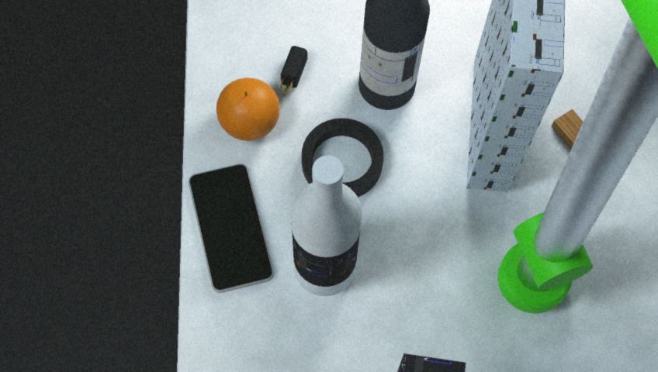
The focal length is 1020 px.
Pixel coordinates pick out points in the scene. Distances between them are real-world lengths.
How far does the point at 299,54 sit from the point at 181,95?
1.04 metres

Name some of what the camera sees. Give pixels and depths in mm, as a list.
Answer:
- box (512, 86): 1042 mm
- phone (230, 228): 1264 mm

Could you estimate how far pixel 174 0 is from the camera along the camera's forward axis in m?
2.42

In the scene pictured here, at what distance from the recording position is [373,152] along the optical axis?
1.29 meters

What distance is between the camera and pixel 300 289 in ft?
4.08

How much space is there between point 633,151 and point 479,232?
1.503 feet

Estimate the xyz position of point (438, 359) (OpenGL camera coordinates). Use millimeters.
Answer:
(107, -170, -990)

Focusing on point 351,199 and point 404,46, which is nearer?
point 351,199

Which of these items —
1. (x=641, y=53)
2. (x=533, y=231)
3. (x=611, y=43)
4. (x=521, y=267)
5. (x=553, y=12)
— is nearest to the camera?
(x=641, y=53)

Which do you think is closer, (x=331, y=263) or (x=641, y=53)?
(x=641, y=53)

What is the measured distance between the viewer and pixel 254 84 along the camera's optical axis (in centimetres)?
127.0

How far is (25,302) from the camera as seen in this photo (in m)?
2.13

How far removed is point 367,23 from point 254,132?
8.06 inches

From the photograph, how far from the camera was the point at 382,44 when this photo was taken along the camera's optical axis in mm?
1191

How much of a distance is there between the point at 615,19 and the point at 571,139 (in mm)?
208

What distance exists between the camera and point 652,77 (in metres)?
0.70

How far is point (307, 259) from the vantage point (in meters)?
1.13

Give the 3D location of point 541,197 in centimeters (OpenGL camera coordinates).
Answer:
(27.1, -1.4, -129.4)
